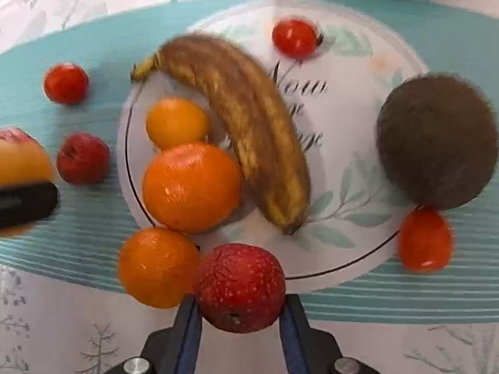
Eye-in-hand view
[request] If the arms must not cross, with one working from the image's left and the other from its right, which object goes to the right arm, the orange near 158,267 or the brown banana?
[reply] the brown banana
[request] To grab the brown round fruit near 439,141 from the side while staying clear of the cherry tomato near 294,36, approach from its right or left side, camera's view?
[reply] right
[request] If every pixel's y were replaced by height minus y, which side would the brown round fruit near 439,141 land on, left or right?
[reply] right
[request] From the camera, which is not to the right of the other, the rough red fruit near 242,286 or the orange near 158,267?
[reply] the orange
[request] If the image were mistakenly rotated 180 degrees, which side of centre would the white disc land on, left or right?
[reply] left
[request] Is the white disc lost if only the left half of the frame is kept?
[reply] yes
